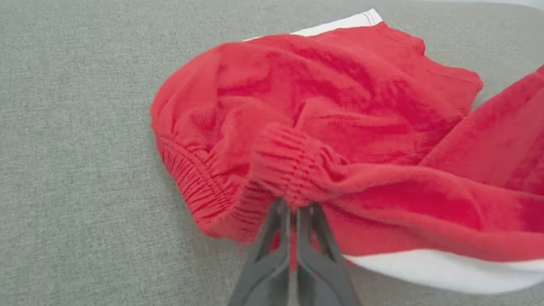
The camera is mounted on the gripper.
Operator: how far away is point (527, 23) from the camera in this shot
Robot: It's roughly 46.6 cm from the lens.
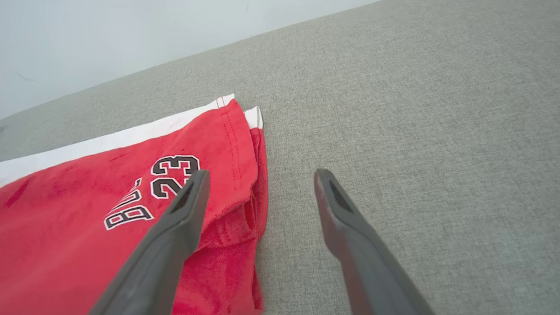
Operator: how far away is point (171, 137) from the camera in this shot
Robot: It's roughly 20.7 cm from the lens.
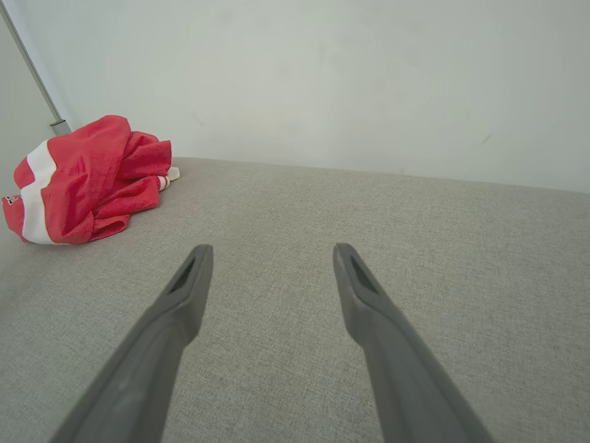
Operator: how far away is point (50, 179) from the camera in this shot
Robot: It's roughly 33.0 cm from the lens.
